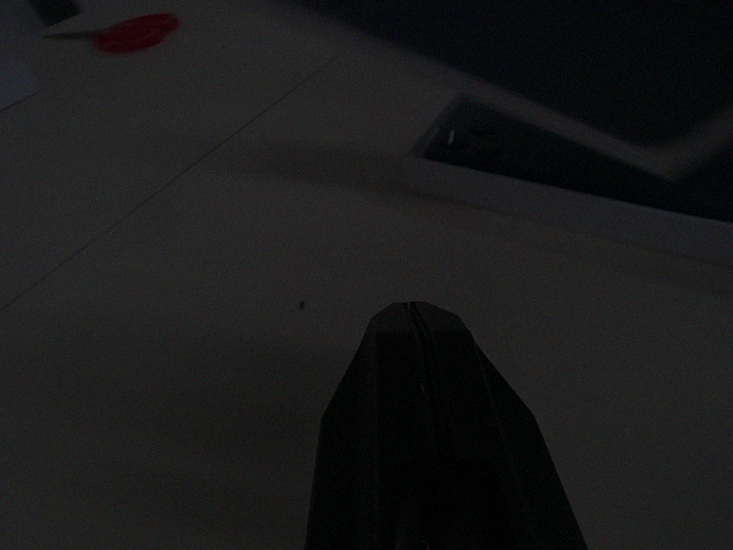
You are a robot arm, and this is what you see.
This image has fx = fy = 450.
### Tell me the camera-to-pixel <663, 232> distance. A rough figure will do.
around 0.18 m

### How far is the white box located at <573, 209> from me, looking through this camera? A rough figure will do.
around 0.19 m

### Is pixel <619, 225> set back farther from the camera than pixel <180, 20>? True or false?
false

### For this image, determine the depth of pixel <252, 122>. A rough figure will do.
around 0.30 m

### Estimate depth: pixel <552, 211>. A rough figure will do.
around 0.20 m

